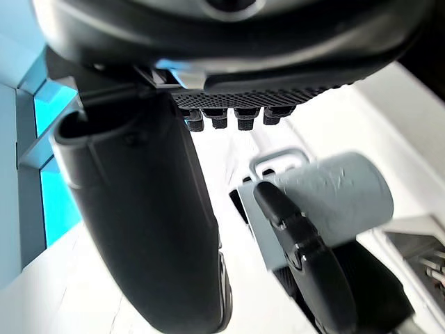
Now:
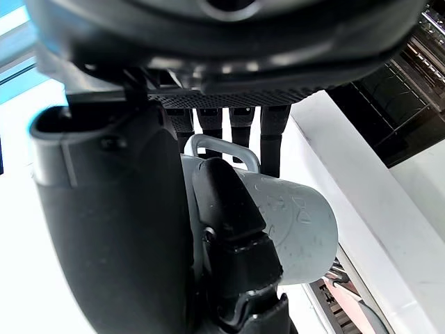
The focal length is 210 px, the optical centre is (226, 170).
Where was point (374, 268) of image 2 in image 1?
out of view
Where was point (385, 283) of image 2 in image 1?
out of view
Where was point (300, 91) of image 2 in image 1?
on the gripper
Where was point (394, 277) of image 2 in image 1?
out of view
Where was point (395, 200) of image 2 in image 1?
out of view
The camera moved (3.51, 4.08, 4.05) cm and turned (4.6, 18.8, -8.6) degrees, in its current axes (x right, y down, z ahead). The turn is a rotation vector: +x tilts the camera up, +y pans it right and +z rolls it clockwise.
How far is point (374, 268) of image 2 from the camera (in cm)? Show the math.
Same point in image 1: out of view, so can't triangulate
Depth ≈ 16.5 cm
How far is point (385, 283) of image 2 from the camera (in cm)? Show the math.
Same point in image 1: out of view, so can't triangulate
Depth ≈ 15.8 cm
